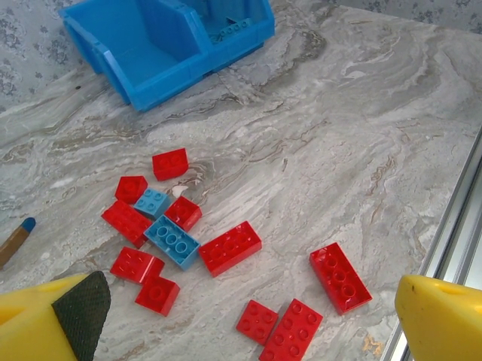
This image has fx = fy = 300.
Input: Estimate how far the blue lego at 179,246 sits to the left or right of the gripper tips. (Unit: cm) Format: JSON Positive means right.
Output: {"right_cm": -7.6}
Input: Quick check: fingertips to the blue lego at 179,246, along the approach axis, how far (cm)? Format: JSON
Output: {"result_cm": 19.6}
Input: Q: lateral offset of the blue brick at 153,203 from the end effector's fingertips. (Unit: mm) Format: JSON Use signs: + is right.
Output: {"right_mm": -117}
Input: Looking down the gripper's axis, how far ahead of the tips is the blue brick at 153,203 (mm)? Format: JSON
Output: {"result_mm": 246}
